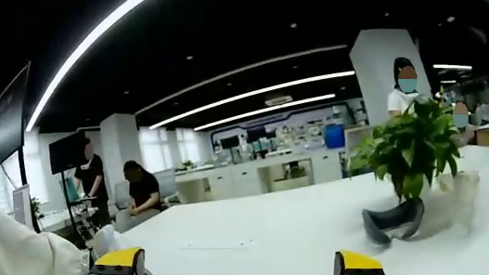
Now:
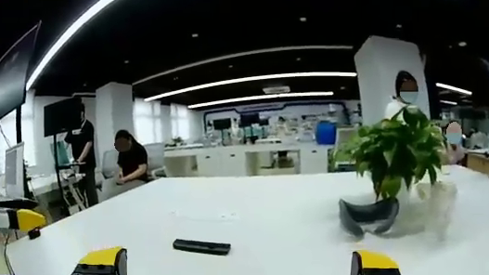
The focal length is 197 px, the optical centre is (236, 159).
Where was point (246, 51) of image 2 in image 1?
[243, 66]
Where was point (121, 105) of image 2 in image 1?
[126, 135]
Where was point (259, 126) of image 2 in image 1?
[267, 140]
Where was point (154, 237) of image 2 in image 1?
[173, 272]
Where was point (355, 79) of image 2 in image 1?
[354, 77]
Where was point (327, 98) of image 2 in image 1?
[329, 100]
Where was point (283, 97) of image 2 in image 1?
[286, 106]
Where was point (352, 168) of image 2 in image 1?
[366, 169]
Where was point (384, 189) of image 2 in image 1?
[406, 190]
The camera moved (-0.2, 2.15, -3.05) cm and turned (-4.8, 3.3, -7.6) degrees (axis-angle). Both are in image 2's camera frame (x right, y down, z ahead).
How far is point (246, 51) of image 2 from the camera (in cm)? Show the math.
Same point in image 1: (243, 66)
Lens distortion: too large to triangulate
Estimated depth ≈ 299.6 cm
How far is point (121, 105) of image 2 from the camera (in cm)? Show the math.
Same point in image 1: (126, 135)
Lens distortion: too large to triangulate
Estimated depth ≈ 346.7 cm
